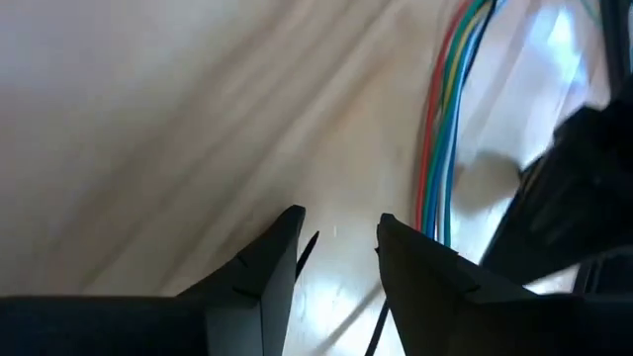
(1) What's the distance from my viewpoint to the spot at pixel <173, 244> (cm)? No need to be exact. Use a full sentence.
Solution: The spot at pixel <173, 244> sits 10 centimeters from the camera.
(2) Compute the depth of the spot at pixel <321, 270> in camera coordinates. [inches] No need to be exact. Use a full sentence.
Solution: The spot at pixel <321, 270> lies at roughly 5 inches from the camera.
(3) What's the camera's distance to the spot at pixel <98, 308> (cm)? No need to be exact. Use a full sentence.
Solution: The camera sees the spot at pixel <98, 308> at a depth of 3 centimeters.
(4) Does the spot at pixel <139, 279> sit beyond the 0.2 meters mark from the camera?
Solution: No.
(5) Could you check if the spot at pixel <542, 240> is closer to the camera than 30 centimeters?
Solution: Yes.
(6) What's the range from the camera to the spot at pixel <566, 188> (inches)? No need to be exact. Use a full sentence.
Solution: In camera coordinates, the spot at pixel <566, 188> has a depth of 5 inches.
